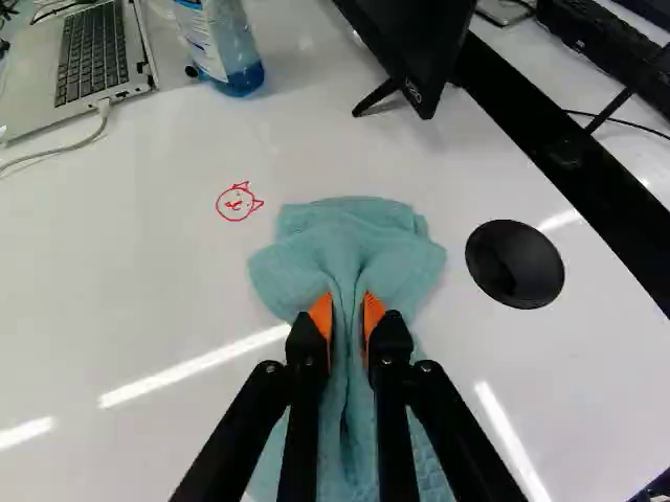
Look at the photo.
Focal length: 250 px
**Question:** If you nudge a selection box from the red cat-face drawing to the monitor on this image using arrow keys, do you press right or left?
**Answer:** right

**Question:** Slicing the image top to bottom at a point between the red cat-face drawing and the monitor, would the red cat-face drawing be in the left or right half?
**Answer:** left

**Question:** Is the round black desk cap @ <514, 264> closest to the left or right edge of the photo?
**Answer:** right

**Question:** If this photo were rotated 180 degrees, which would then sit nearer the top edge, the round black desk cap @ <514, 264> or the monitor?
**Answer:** the round black desk cap

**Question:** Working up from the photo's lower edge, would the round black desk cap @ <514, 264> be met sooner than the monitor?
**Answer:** yes

